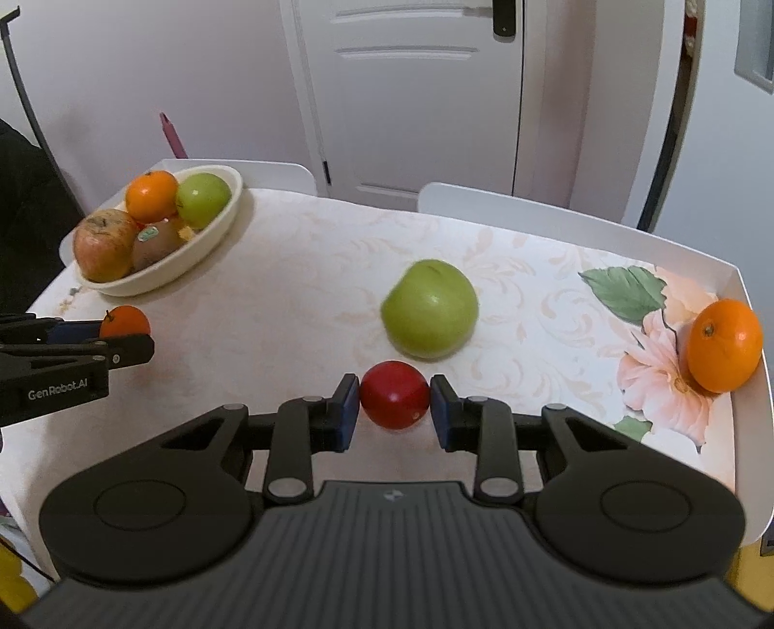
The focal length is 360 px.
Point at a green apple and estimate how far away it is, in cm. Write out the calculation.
Pixel: (431, 308)
Edge pixels: (400, 351), (462, 273)
Apparent span = √((462 - 400)² + (351 - 273)²) = 100 px
Real span ≈ 5.3 cm
Distance = focal length · real span / apparent span = 360 · 5.3 / 100 = 19.1 cm
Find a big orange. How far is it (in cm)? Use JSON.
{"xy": [151, 193], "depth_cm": 27.4}
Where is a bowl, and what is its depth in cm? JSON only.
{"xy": [170, 267], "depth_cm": 24.9}
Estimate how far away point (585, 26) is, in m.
0.645
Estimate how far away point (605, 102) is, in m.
0.449
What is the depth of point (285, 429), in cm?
8.0
